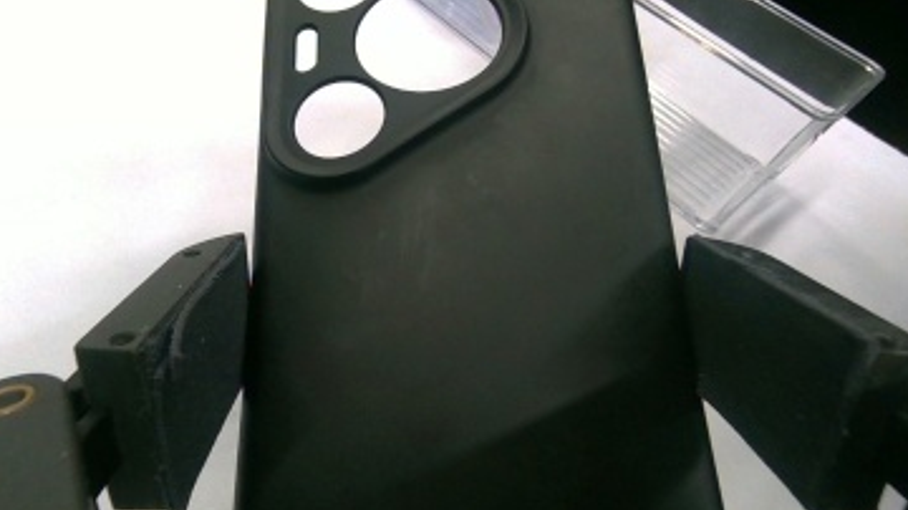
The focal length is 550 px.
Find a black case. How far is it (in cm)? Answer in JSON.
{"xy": [475, 430], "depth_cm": 8.6}
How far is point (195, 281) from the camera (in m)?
0.08
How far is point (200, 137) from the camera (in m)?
0.23
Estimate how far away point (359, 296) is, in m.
0.09
